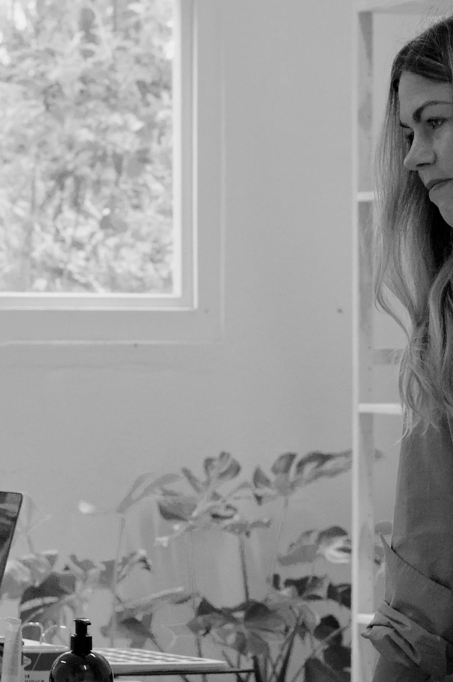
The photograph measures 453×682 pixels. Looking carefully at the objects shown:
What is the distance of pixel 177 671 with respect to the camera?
9.10ft

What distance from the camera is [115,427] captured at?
4815 millimetres

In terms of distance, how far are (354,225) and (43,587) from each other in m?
1.22

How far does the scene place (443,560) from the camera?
6.83 ft

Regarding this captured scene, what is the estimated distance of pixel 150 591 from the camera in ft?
15.7

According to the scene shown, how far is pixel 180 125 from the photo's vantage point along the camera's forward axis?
16.3 ft

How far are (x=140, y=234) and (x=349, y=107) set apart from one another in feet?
2.33

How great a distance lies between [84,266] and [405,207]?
9.39ft

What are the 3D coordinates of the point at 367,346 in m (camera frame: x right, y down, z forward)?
(0.35, 0.01, 4.24)

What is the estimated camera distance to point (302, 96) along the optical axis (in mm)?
4989

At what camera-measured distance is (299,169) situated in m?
4.97

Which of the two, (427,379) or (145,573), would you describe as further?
(145,573)

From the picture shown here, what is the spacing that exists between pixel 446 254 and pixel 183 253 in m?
2.89

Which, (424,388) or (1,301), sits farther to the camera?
(1,301)

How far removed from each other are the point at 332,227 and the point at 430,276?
2910mm

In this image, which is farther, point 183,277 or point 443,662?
point 183,277

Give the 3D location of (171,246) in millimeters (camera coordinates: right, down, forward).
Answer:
(-160, -273, 4991)

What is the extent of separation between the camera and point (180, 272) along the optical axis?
4969 millimetres

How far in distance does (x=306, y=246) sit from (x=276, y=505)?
0.74 m

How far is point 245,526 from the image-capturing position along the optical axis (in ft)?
15.4

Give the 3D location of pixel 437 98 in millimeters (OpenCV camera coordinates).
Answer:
(239, -275, 1969)
